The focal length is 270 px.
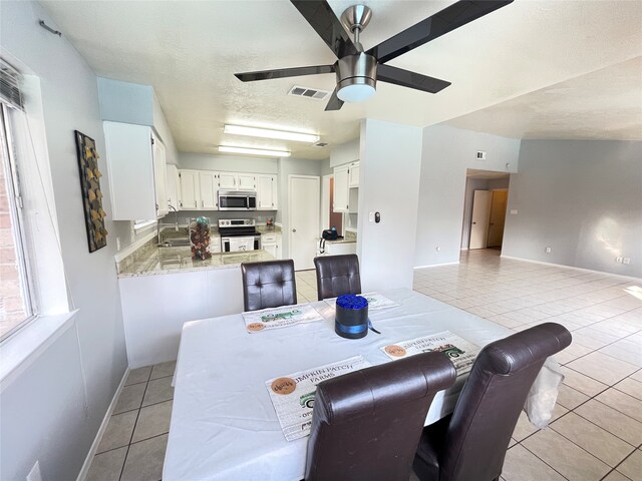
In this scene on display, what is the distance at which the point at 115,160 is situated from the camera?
208 cm

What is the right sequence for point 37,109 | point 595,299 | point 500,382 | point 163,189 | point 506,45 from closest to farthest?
point 500,382 < point 37,109 < point 506,45 < point 163,189 < point 595,299

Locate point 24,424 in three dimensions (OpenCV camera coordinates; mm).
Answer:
(-1134, 704, 1017)

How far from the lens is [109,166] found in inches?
81.3

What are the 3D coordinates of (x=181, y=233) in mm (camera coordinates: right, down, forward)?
(-2584, -120, 4906)

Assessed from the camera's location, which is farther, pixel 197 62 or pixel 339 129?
pixel 339 129

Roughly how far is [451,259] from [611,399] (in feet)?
14.2

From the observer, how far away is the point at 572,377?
229 centimetres

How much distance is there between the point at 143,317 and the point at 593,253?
783cm

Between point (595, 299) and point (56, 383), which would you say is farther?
point (595, 299)

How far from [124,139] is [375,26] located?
77.8 inches

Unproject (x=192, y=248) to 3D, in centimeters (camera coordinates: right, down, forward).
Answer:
(-139, 8, 287)

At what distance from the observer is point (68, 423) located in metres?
1.33

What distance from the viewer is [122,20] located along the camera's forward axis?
141 cm

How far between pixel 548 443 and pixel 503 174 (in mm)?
7164

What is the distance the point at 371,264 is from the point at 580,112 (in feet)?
12.2

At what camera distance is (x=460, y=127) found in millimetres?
5477

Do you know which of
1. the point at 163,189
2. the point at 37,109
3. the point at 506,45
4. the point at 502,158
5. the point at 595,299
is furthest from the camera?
the point at 502,158

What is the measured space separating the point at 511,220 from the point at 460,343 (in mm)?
6799

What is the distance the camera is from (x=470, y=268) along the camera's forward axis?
5875 millimetres

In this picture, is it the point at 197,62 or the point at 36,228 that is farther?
the point at 197,62

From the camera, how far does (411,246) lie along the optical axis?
3742 millimetres

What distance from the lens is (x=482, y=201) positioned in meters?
7.84
